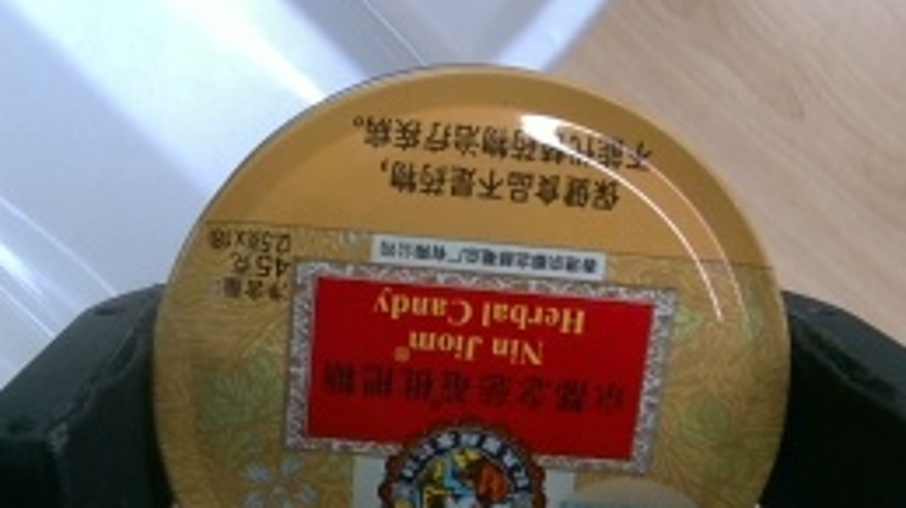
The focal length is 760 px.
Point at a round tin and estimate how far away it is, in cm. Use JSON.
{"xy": [470, 362], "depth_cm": 8.0}
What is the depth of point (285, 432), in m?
0.081
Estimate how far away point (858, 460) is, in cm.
7.4
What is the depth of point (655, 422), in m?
0.081
